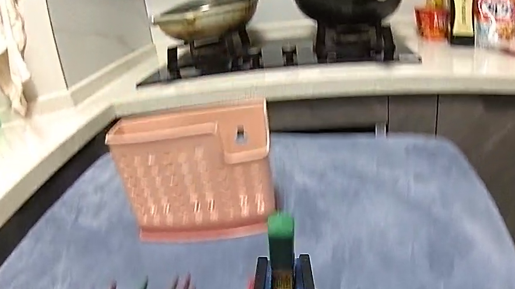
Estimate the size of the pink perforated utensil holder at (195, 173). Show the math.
Real span ≈ 16.1 cm
Opposite edges: (184, 109), (199, 239)
Span in pixels = √((199 − 184)² + (239 − 109)²) = 131 px
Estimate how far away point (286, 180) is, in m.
0.537
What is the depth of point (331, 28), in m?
0.952
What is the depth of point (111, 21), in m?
1.016
